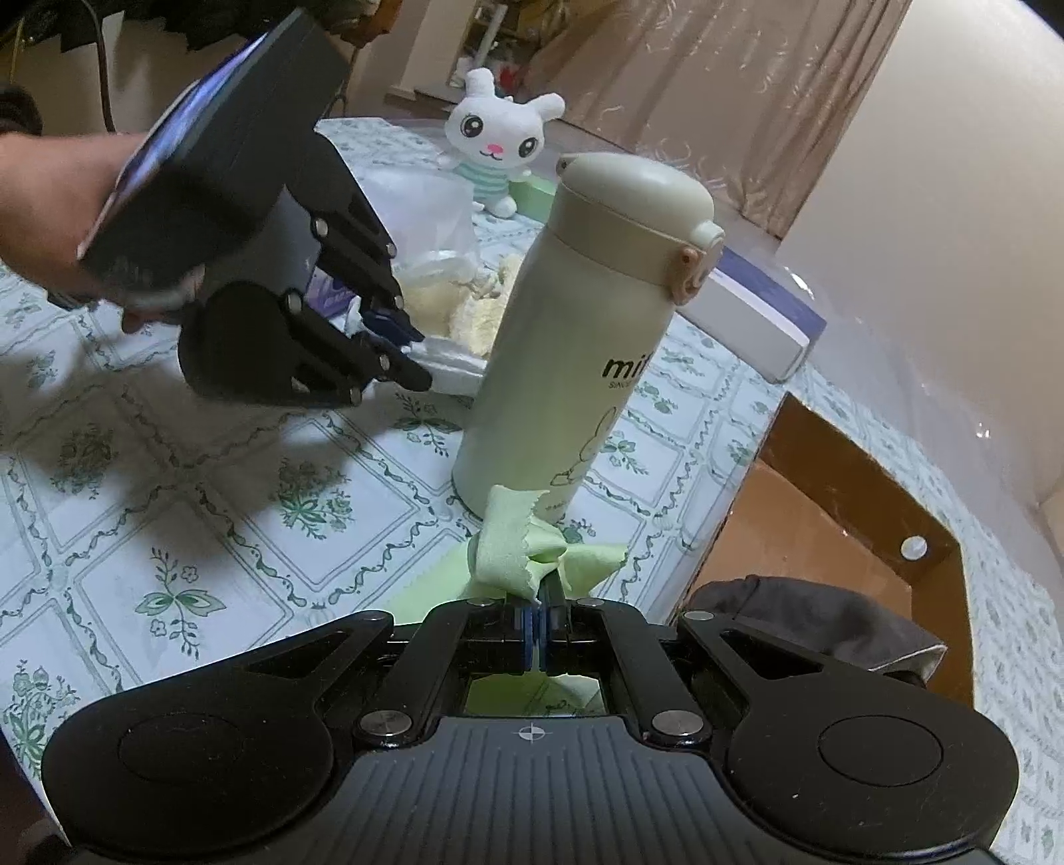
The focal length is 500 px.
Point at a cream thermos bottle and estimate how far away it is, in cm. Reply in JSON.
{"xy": [630, 241], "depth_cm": 15.6}
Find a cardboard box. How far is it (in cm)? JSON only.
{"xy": [818, 512], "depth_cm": 35.2}
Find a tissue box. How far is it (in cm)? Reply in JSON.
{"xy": [740, 305], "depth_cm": 49.4}
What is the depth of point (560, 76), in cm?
174.0
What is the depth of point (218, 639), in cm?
15.7
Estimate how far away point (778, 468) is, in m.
0.365
